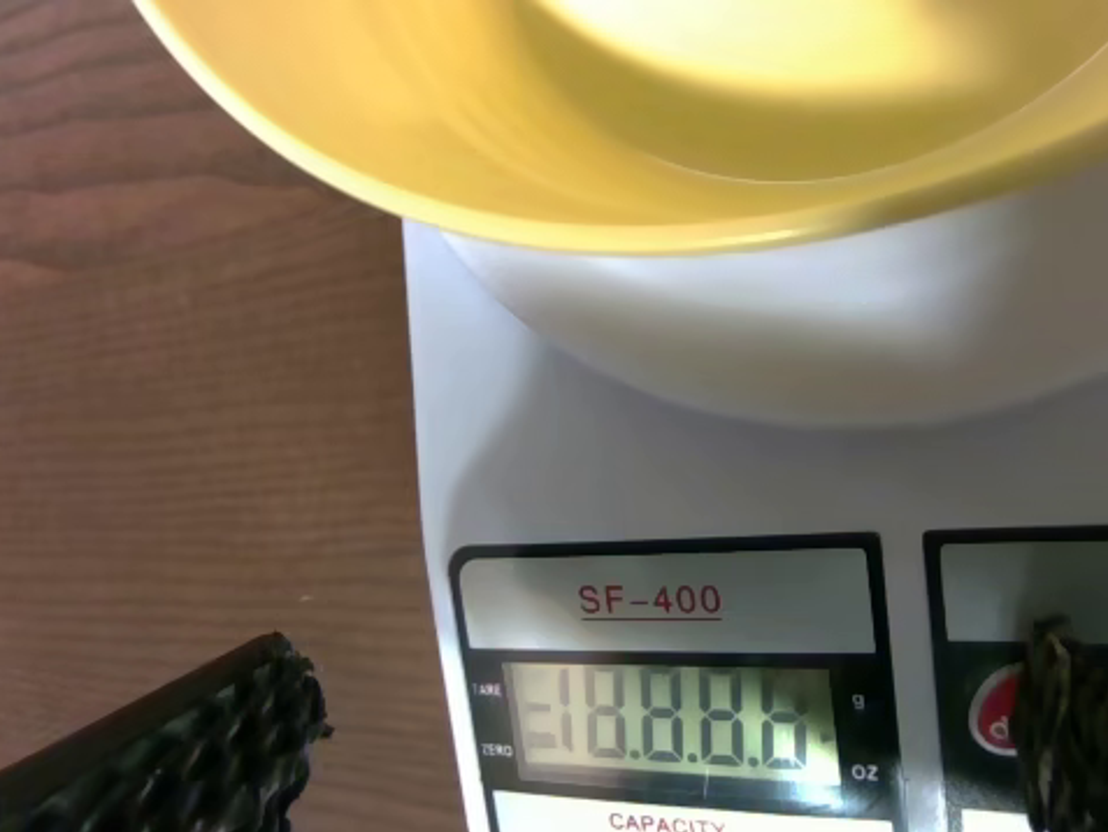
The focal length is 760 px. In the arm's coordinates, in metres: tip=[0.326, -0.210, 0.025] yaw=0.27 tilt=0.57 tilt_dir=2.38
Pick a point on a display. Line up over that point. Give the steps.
Display: pixel (665, 719)
Where the gripper would land: (694, 653)
Offset right in the image ≈ -0.005 m
Offset up in the image ≈ -0.011 m
Image right, in the arm's axes = (cos(yaw), sin(yaw)) = (cos(0.27), sin(0.27)) = (0.964, 0.267)
Image up, in the arm's axes = (-sin(yaw), cos(yaw)) = (-0.267, 0.964)
Move = offset right × image right + offset up × image up = -0.005 × (0.964, 0.267) + (-0.011) × (-0.267, 0.964) = (-0.002, -0.012) m
New position = tip + move = (0.326, -0.210) + (-0.002, -0.012) = (0.324, -0.222) m
Length of the move = √((-0.002)² + (-0.012)²) = 0.012 m
Lined up before the move (within 0.02 m)? 0.012 < 0.02, so yes
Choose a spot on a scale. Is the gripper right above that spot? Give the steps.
Scale: pixel (742, 596)
Where the gripper would land: (694, 653)
Offset right in the image ≈ 0.007 m
Offset up in the image ≈ 0.008 m
Image right, in the arm's axes = (cos(yaw), sin(yaw)) = (cos(0.27), sin(0.27)) = (0.964, 0.267)
Image up, in the arm's axes = (-sin(yaw), cos(yaw)) = (-0.267, 0.964)
Move = offset right × image right + offset up × image up = 0.007 × (0.964, 0.267) + 0.008 × (-0.267, 0.964) = (0.005, 0.010) m
New position = tip + move = (0.326, -0.210) + (0.005, 0.010) = (0.331, -0.200) m
Length of the move = √(0.005² + 0.010²) = 0.011 m
Lined up (within 0.02 m)? 0.011 < 0.02, so yes
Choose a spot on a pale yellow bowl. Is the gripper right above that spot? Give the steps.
Pale yellow bowl: pixel (598, 126)
Where the gripper would land: (694, 653)
Offset right in the image ≈ -0.008 m
Offset up in the image ≈ 0.071 m
Image right, in the arm's axes = (cos(yaw), sin(yaw)) = (cos(0.27), sin(0.27)) = (0.964, 0.267)
Image up, in the arm's axes = (-sin(yaw), cos(yaw)) = (-0.267, 0.964)
Move = offset right × image right + offset up × image up = -0.008 × (0.964, 0.267) + 0.071 × (-0.267, 0.964) = (-0.027, 0.066) m
New position = tip + move = (0.326, -0.210) + (-0.027, 0.066) = (0.299, -0.144) m
Length of the move = √((-0.027)² + 0.066²) = 0.071 m
Lined up (within 0.02 m)? 0.071 ≥ 0.02, so no
